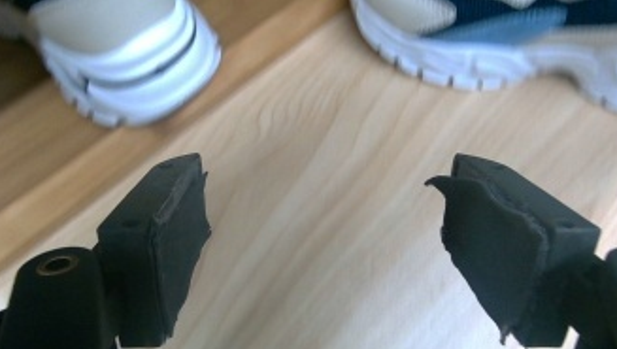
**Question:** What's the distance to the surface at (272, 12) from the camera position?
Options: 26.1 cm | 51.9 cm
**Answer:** 26.1 cm

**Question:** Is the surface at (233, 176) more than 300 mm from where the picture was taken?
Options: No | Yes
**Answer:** No

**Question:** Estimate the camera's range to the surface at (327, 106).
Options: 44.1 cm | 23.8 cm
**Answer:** 23.8 cm

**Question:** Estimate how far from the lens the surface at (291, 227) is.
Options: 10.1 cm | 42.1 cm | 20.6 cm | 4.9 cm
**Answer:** 20.6 cm

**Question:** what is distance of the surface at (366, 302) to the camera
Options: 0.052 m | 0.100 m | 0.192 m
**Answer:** 0.192 m

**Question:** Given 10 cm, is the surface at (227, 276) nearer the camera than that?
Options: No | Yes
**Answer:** No

